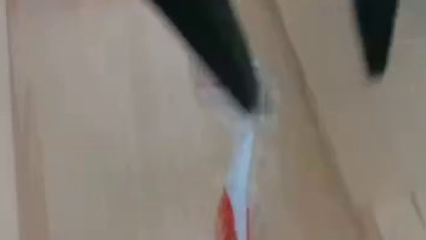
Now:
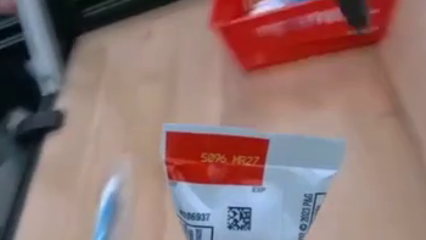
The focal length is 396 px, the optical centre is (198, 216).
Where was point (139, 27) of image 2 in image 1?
out of view
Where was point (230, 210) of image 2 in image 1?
out of view
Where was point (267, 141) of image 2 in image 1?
moved
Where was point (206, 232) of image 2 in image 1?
moved
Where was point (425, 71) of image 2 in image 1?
out of view
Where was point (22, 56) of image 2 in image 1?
out of view
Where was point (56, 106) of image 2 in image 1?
out of view
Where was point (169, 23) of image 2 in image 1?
out of view
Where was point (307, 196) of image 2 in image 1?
moved
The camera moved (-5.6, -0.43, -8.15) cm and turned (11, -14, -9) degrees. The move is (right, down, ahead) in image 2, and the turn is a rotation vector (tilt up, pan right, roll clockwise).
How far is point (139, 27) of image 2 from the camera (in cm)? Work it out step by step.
In image 1: out of view, so can't triangulate
Estimated depth ≈ 47.4 cm
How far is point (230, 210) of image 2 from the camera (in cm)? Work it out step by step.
In image 1: out of view, so can't triangulate
Estimated depth ≈ 7.8 cm
